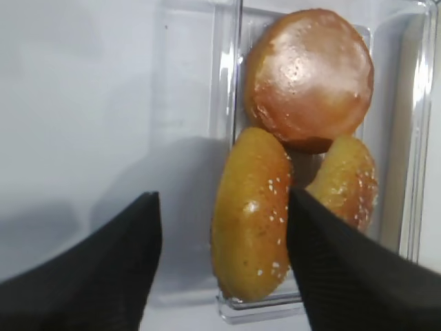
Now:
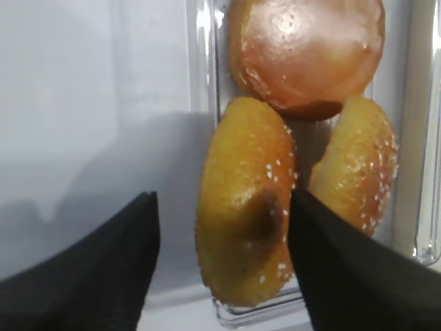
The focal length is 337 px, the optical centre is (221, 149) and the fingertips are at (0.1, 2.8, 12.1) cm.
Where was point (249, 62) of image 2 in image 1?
[260, 100]
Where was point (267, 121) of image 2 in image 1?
[271, 147]
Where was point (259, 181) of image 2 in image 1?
[262, 192]
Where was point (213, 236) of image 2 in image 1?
[223, 231]
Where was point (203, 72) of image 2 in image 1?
[223, 106]
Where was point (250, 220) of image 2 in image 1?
[254, 221]
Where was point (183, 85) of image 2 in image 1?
[205, 114]
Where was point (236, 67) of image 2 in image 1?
[249, 104]
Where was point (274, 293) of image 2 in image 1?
[269, 291]
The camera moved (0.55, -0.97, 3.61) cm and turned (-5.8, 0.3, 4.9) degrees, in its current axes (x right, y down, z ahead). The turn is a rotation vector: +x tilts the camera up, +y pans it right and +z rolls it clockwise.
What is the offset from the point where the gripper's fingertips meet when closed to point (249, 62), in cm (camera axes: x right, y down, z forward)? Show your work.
Match in image 1: (260, 100)
Lens distortion: small
Corrected for the turn = (260, 100) rotated by (5.8, -0.3, -4.9) degrees = (253, 61)
Disparity in x = 253 - 249 = 4 px, too small to triangulate
Depth by eye ~ 17.1 cm
Right of the camera = (x - centre x) * depth / focal length = (249 - 221) * 17.1 / 337 = 1.4 cm
Down from the camera = (y - centre y) * depth / focal length = (62 - 149) * 17.1 / 337 = -4.4 cm
From the fingertips = (right, down, depth) - fingertips = (1.4, -4.4, 17.1) - (0.1, 2.8, 12.1) = (1.3, -7.2, 5.0) cm
Would the fingertips close on that exact spot? no
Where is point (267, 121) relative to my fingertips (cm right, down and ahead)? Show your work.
Match in image 1: (271, 147)
Lens distortion: small
Corrected for the turn = (271, 147) rotated by (5.8, -0.3, -4.9) degrees = (268, 109)
Disparity in y = 109 - 121 = -12 px
Pixels from centre = 109 - 149 = -40 px
Depth = (focal length * move down - pixels from centre * move ahead) / disparity = (337 * (-0.97) - (-40) * 3.61) / (-12) = (-326.89 - (-144.4)) / (-12) = -182.49 / (-12) = 15.2 cm
Right of the camera = (x - centre x) * depth / focal length = (267 - 221) * 15.2 / 337 = 2.1 cm
Down from the camera = (y - centre y) * depth / focal length = (121 - 149) * 15.2 / 337 = -1.3 cm
From the fingertips = (right, down, depth) - fingertips = (2.1, -1.3, 15.2) - (0.1, 2.8, 12.1) = (2.0, -4.1, 3.1) cm
Would the fingertips close on that exact spot? no
